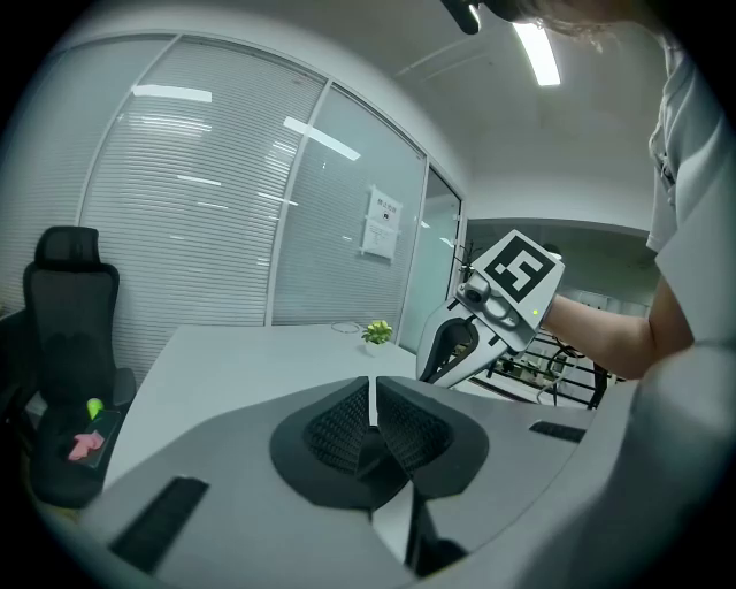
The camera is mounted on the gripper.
What is the Euclidean distance between the spot at pixel 345,297 and the spot at pixel 414,322? I need it in cm. about 93.1 cm
How far from the camera would you say the spot at pixel 414,322 is? I need it in cm. about 174.6 cm
What's the camera's distance to the spot at pixel 345,297? I need it in cm. about 111.1 cm
